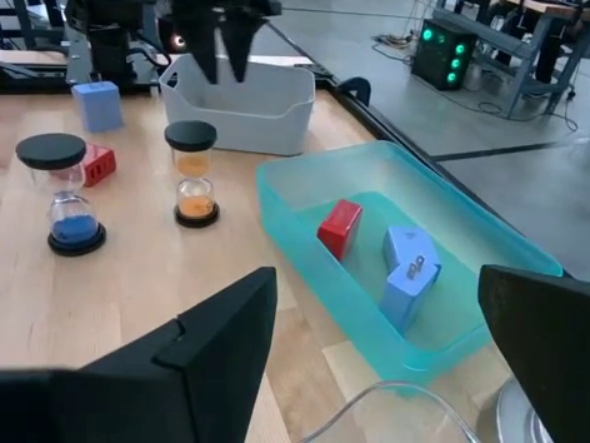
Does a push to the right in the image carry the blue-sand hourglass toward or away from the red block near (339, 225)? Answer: toward
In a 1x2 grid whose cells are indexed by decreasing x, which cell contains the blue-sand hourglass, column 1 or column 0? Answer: column 1
